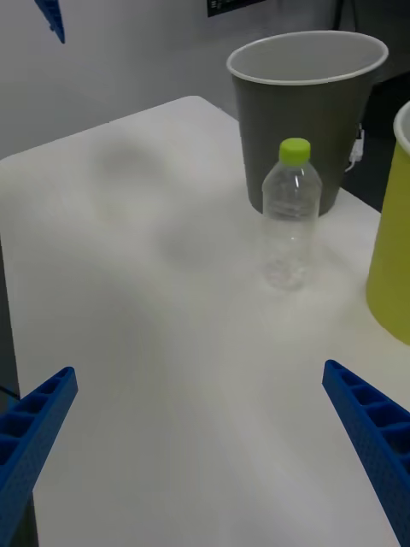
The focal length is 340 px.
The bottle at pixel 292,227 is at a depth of 15.3 inches.
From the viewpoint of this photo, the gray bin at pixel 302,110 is 16.3 inches away.
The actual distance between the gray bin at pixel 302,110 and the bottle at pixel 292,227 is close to 6.0 inches.
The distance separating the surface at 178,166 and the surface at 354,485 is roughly 25.3 inches.
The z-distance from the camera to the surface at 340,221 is 22.0 inches.
